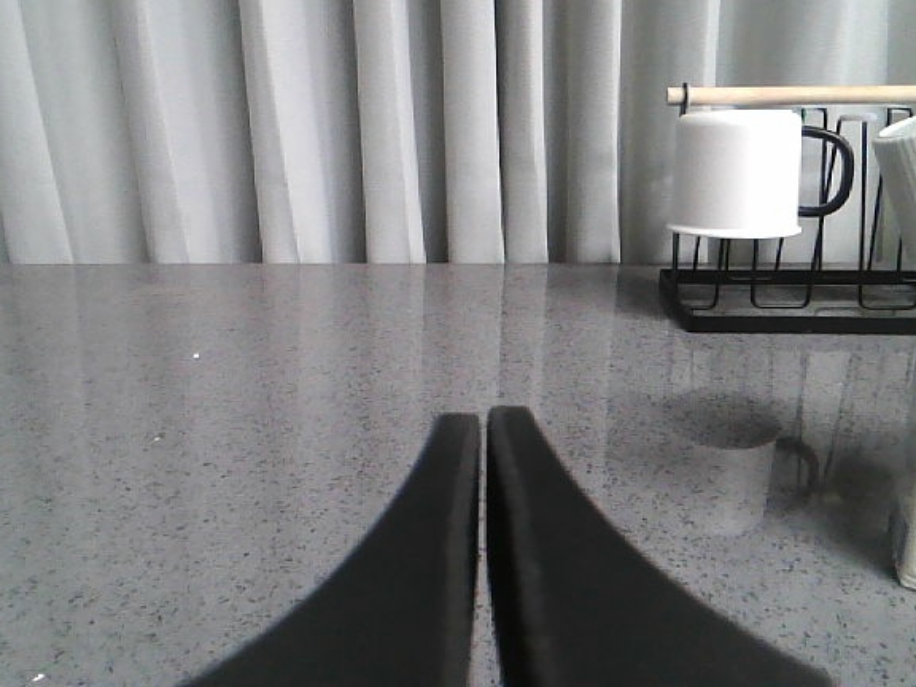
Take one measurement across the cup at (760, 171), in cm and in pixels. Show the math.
True size ≈ 8.6 cm
Edge pixels: (760, 110), (760, 237)
Size in the image = 237 − 110 = 127 px
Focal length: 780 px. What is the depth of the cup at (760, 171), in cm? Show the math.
Distance = focal length × true size ÷ size in the image = 780 × 8.6 ÷ 127 = 52.8 cm
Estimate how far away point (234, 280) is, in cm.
71.5
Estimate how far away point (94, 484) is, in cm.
38.1
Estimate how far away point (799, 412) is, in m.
0.453
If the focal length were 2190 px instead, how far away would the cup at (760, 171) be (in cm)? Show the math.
Distance = focal length × true size ÷ size in the image = 2190 × 8.6 ÷ 127 = 148.3 cm
